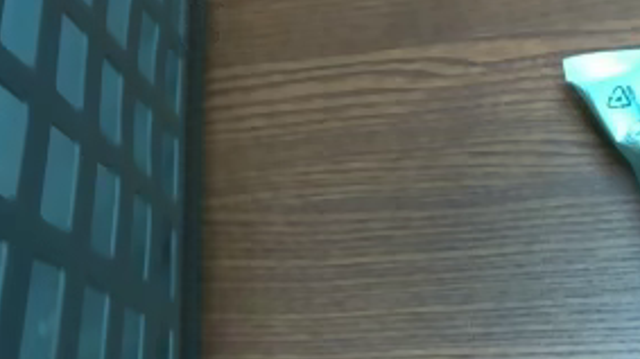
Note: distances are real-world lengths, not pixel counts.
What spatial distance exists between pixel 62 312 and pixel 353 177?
144mm

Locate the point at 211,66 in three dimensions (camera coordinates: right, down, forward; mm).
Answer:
(-49, -53, 362)

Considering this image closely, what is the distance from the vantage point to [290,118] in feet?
1.104

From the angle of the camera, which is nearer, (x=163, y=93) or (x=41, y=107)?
(x=41, y=107)

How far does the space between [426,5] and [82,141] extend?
17.7cm

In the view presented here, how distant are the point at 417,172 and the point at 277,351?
0.295 ft

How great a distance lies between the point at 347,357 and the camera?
0.285 meters

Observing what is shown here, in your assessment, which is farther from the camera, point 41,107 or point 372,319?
point 372,319

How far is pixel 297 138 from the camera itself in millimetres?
331

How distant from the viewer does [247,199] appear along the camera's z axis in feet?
1.074

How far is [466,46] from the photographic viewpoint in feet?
1.051

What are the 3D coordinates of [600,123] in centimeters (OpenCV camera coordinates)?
(11.4, -2.3, 28.5)

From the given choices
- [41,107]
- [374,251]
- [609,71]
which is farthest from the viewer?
[374,251]

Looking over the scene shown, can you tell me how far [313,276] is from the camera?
0.303 metres

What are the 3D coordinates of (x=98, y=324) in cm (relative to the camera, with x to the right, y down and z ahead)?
(-5.8, 3.9, 21.3)

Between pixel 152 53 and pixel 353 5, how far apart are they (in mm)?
110

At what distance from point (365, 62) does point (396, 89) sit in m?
0.022

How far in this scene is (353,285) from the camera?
29.5cm

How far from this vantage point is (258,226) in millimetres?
320

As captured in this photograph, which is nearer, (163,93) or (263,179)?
(163,93)

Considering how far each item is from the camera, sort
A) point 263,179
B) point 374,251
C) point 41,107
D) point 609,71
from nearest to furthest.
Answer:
point 41,107 < point 609,71 < point 374,251 < point 263,179

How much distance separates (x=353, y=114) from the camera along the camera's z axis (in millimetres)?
326

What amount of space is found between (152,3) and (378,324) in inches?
5.74
